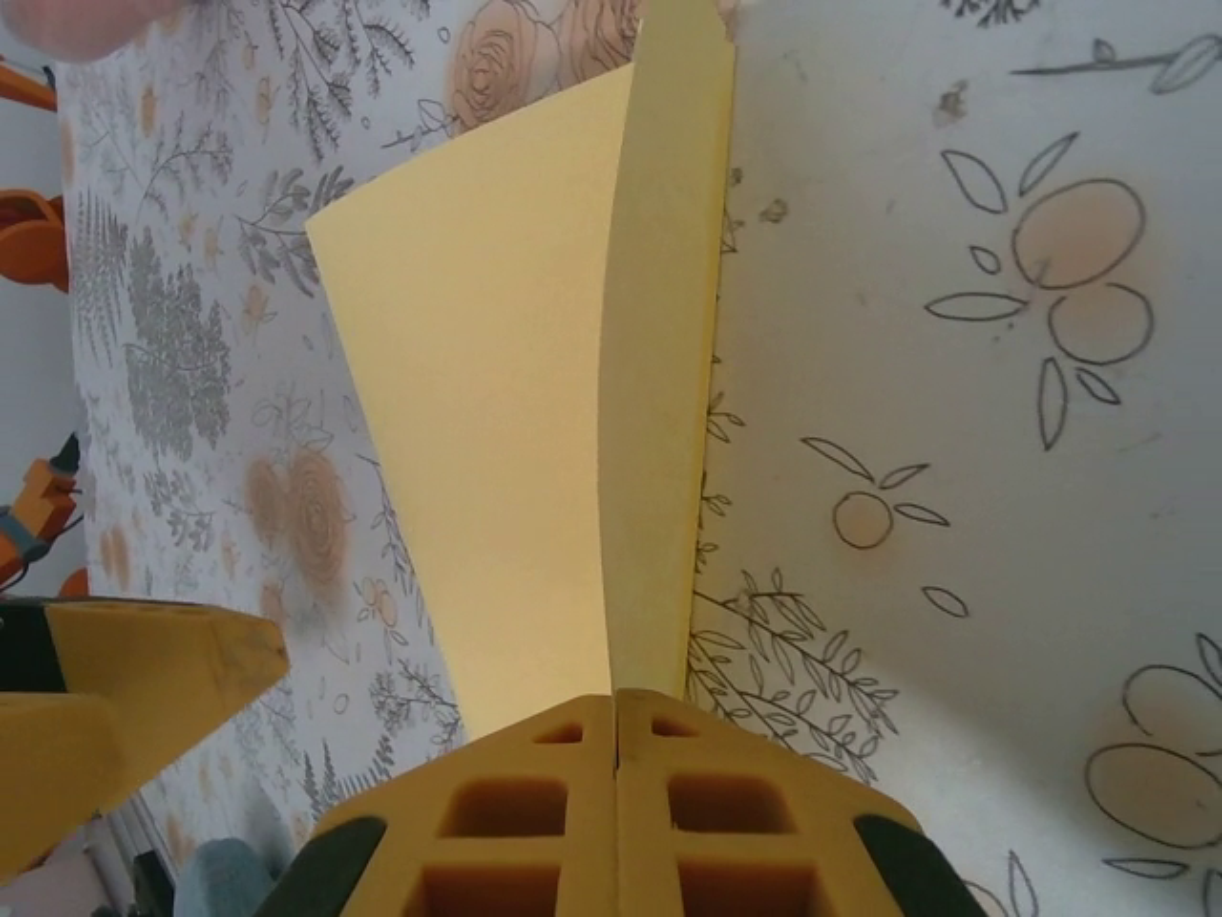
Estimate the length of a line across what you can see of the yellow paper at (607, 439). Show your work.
Physical span ≈ 9.0 cm
Edge pixels: (512, 115), (679, 681)
Span in pixels = √((679 - 512)² + (681 - 115)²) = 590 px
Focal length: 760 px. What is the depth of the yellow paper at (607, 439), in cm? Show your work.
Depth = focal length × physical span / span in pixels = 760 × 9.0 / 590 = 11.6 cm
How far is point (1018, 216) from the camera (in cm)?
8.5
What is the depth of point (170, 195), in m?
0.31
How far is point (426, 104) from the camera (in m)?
0.17
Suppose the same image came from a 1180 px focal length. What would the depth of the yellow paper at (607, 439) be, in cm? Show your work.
Depth = focal length × physical span / span in pixels = 1180 × 9.0 / 590 = 18.0 cm
